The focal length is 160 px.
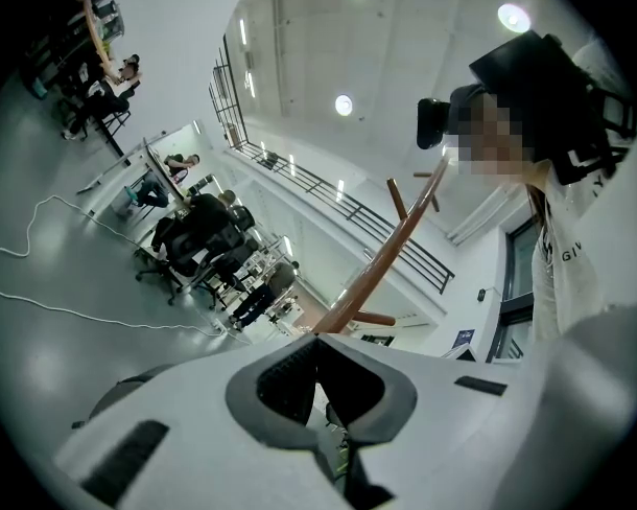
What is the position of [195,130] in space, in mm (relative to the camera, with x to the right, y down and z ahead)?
(-4329, -4470, 3850)

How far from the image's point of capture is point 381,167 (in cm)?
468.3

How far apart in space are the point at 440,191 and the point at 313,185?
149.58 inches

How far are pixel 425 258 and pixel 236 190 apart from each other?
521.4 centimetres

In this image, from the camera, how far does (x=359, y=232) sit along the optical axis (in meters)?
3.305

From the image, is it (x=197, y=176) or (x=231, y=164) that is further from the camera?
(x=197, y=176)

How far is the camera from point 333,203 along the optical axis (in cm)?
407.2

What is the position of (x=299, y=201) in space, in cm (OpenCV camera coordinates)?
(-47.2, -132.7, 375.0)

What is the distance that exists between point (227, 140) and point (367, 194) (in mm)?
5658

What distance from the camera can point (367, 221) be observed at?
12.529 feet

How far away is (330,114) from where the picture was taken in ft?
14.582

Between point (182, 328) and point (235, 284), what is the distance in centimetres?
115.9

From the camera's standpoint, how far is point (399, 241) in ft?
0.904

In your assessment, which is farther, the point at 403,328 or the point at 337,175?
the point at 337,175

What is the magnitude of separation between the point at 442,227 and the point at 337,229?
136.46 inches

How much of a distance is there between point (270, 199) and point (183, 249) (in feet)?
12.232

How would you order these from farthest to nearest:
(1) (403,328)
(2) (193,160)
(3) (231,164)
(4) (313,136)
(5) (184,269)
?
(4) (313,136), (3) (231,164), (1) (403,328), (2) (193,160), (5) (184,269)

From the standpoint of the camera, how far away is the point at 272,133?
5.905m

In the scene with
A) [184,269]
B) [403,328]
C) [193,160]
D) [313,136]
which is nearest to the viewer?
[184,269]

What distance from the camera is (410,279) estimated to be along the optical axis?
9.533 feet

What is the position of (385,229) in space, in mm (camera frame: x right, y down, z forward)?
(1646, -628, 3671)

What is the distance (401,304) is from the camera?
3331 mm
